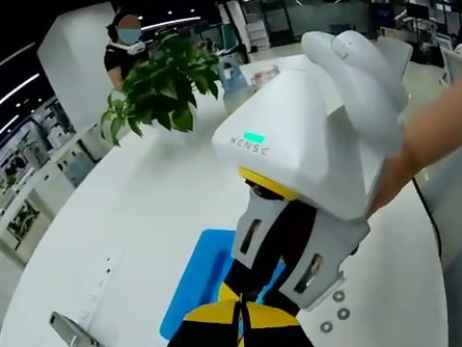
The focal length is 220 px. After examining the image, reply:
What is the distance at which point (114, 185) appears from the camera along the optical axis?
26.28 inches

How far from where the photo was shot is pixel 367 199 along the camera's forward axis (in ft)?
0.259

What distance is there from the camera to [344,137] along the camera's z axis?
71 millimetres

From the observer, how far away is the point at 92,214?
58.0 cm

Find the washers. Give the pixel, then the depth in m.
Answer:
(344, 313), 0.197 m

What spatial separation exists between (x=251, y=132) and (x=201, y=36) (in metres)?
5.714

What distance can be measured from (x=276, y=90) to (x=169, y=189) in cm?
48.1

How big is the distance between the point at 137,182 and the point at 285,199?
0.579 metres

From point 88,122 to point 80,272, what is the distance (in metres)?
2.885

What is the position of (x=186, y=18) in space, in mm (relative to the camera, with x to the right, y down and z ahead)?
(-1139, -3835, 4319)

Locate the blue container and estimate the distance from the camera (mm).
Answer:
(195, 284), 272 mm

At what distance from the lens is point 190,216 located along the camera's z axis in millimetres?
425

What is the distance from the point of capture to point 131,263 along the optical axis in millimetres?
377

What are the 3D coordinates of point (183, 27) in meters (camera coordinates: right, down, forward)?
(-1.214, -3.622, 4.453)

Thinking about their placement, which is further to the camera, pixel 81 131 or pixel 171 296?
pixel 81 131

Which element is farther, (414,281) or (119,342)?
(119,342)

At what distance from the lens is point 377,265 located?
0.742ft

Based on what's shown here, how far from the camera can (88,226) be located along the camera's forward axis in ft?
1.757
